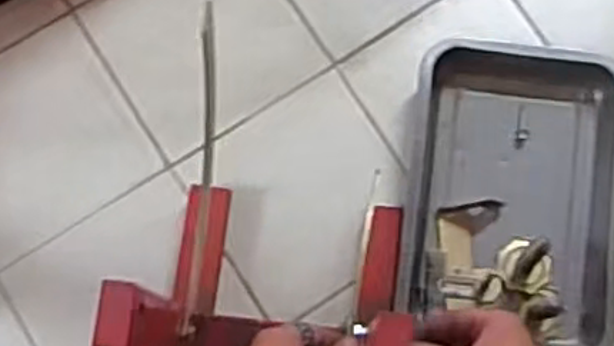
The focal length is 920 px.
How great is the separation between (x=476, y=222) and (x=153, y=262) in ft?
1.104

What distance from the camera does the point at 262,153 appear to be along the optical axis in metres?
0.961

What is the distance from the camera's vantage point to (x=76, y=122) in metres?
0.982

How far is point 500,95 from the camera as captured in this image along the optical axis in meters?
0.958

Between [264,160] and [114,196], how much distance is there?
0.161 metres

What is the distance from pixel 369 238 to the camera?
88.5 cm

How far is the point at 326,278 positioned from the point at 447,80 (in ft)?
0.798

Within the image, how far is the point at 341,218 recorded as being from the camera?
0.959m

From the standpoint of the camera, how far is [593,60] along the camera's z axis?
3.027 ft

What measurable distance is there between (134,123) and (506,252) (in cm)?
41.1

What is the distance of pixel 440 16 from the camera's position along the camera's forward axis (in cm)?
98.9

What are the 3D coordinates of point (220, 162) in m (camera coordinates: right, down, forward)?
(-0.089, -0.011, 0.957)

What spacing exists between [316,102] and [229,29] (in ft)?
0.405

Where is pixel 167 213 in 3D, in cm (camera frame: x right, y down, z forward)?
(-14.5, 4.2, 96.6)

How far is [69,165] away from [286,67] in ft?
0.817

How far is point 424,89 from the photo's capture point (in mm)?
925

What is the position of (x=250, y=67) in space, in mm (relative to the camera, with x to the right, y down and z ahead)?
(-60, -112, 980)

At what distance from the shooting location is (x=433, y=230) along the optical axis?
0.940m
